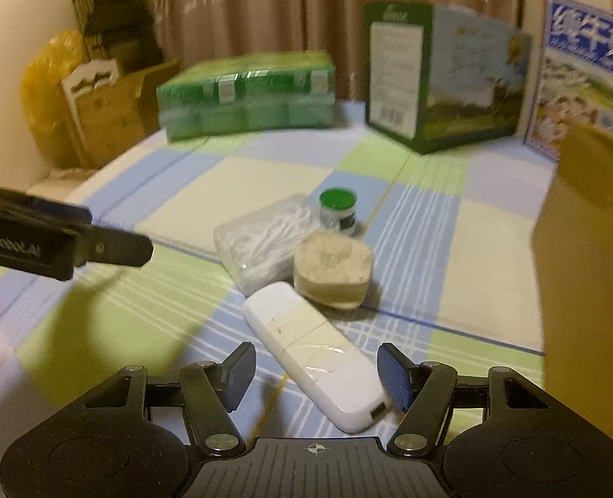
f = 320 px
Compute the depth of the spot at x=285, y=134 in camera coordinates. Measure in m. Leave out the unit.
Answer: 0.451
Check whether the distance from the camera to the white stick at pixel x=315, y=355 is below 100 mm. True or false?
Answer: False
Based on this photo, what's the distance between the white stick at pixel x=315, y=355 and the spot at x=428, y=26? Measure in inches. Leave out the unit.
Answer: 14.1
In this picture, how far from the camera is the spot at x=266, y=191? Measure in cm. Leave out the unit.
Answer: 33.2
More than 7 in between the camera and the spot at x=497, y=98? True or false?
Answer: True
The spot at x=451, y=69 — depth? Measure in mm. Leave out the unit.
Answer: 325
